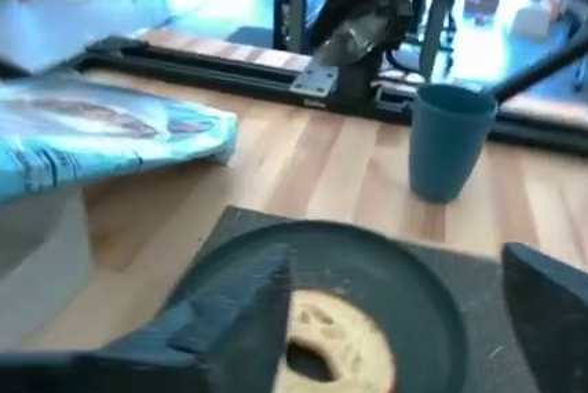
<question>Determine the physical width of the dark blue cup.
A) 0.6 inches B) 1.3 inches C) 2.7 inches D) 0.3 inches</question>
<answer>C</answer>
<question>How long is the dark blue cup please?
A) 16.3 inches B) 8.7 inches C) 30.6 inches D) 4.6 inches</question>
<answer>D</answer>
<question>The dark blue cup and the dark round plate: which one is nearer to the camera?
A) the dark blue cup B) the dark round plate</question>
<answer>B</answer>
